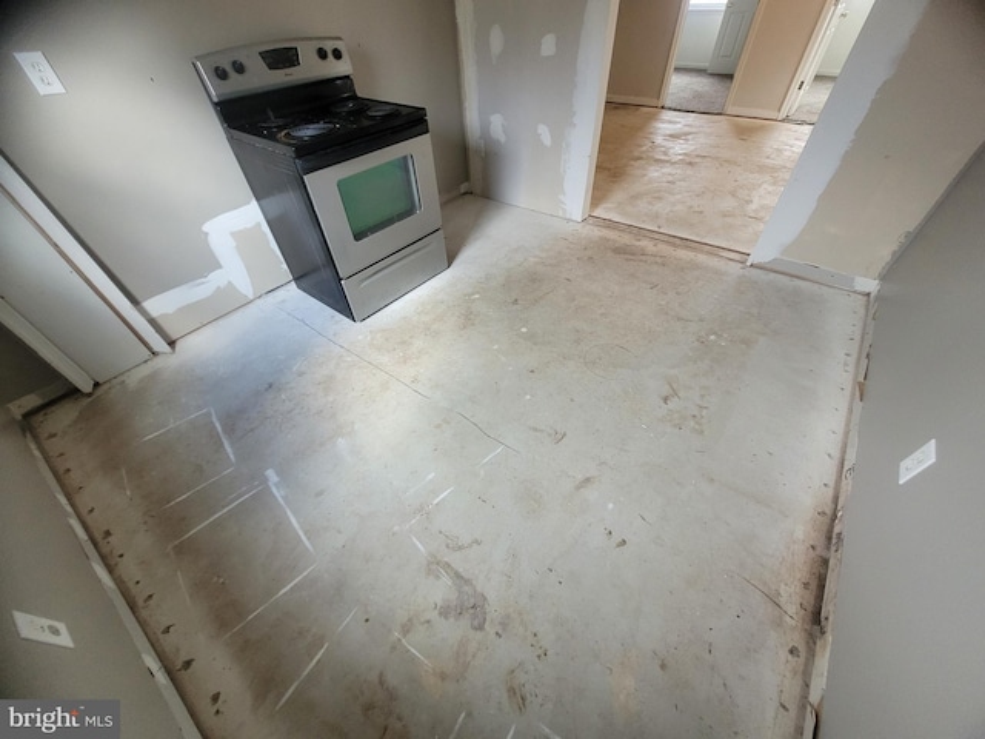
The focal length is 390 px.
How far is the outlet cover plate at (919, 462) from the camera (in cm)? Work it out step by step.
Edge pixels: (935, 440), (898, 484)
Real span ≈ 13.2 cm
Span in the image = sqrt((935 - 898)^2 + (484 - 440)^2) = 57 px
Distance from the camera = focal length * real span / span in the image = 390 * 13.2 / 57 = 90.3 cm
